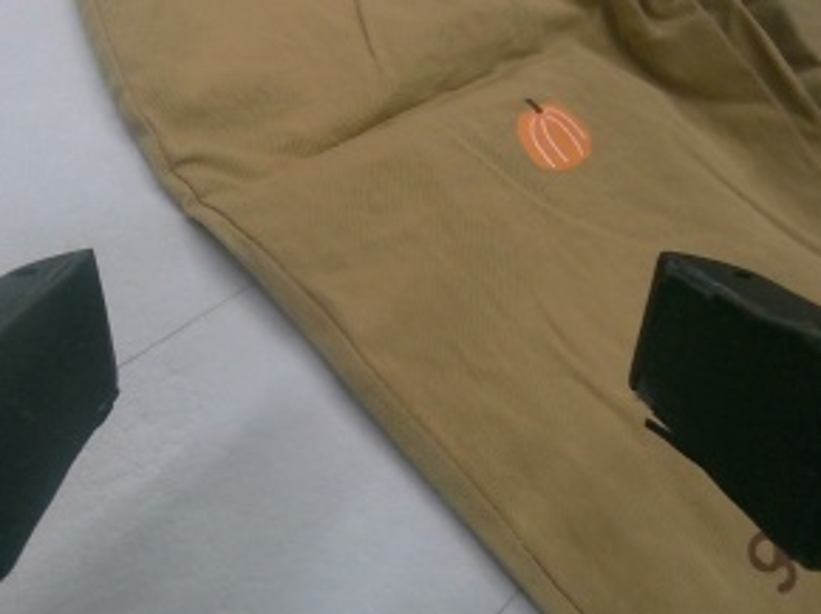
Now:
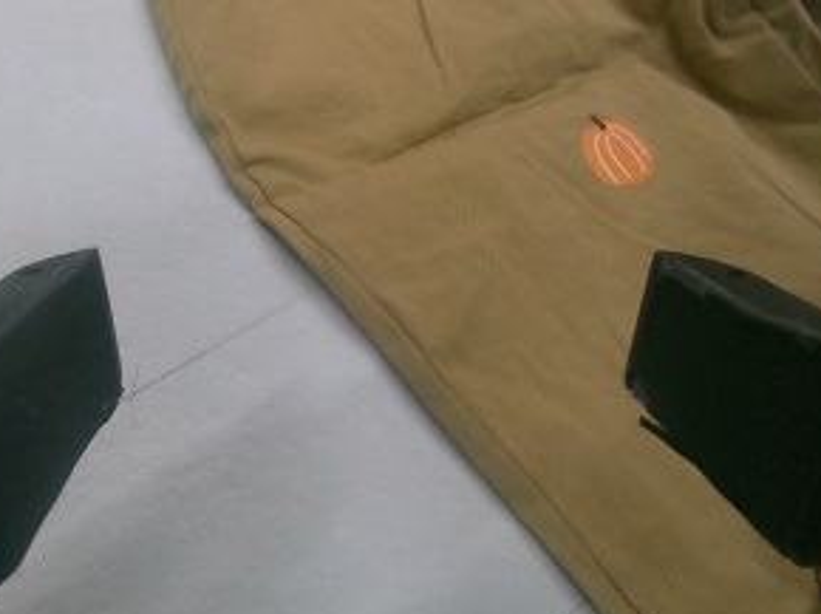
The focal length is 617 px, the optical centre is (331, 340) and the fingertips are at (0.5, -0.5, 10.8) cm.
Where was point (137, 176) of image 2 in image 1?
[65, 180]
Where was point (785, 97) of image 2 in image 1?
[718, 77]
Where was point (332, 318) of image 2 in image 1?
[262, 316]
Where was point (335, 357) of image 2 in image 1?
[265, 356]
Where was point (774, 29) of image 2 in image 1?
[705, 9]
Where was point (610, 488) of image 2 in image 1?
[541, 476]
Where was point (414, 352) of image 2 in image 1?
[344, 343]
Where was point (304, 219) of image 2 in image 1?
[235, 215]
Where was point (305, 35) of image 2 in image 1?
[236, 30]
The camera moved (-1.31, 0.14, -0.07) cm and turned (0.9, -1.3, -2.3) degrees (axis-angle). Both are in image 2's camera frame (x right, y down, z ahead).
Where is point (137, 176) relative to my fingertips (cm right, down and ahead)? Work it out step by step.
Same point in image 1: (65, 180)
Lens distortion: small
Without the rotation = (65, 180) rotated by (-0.9, 1.3, 2.3) degrees = (89, 182)
Disparity in x = 89 - 137 = -48 px
Pixels from centre = 89 - 331 = -242 px
Depth = (focal length * move right - pixels from centre * move ahead) / disparity = (617 * (-1.31) - (-242) * (-0.07)) / (-48) = (-808.27 - 16.94) / (-48) = -825.21 / (-48) = 17.2 cm
Right of the camera = (x - centre x) * depth / focal length = (137 - 331) * 17.2 / 617 = -5.4 cm
Down from the camera = (y - centre y) * depth / focal length = (176 - 340) * 17.2 / 617 = -4.6 cm
From the fingertips = (right, down, depth) - fingertips = (-5.4, -4.6, 17.2) - (0.5, -0.5, 10.8) = (-5.9, -4.1, 6.4) cm
Between the fingers? no
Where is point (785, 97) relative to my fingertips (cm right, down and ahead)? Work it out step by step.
Same point in image 1: (718, 77)
Lens distortion: small
Without the rotation = (718, 77) rotated by (-0.9, 1.3, 2.3) degrees = (745, 101)
Disparity in x = 745 - 785 = -40 px
Pixels from centre = 745 - 331 = 414 px
Depth = (focal length * move right - pixels from centre * move ahead) / disparity = (617 * (-1.31) - 414 * (-0.07)) / (-40) = (-808.27 - (-28.98)) / (-40) = -779.29 / (-40) = 19.5 cm
Right of the camera ≈ 14.5 cm
Down from the camera ≈ -7.8 cm
From the fingertips = (right, down, depth) - fingertips = (14.5, -7.8, 19.5) - (0.5, -0.5, 10.8) = (14.0, -7.3, 8.7) cm
Between the fingers? no
